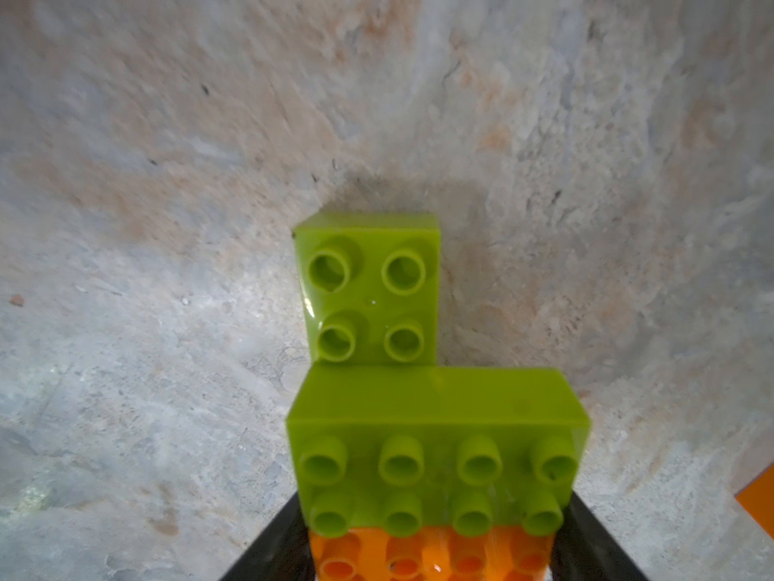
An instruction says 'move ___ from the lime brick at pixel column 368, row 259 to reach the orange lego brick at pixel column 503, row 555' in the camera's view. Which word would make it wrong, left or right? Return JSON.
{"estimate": "left"}

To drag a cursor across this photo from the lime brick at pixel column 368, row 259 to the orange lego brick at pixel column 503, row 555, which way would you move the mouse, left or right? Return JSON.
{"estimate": "right"}

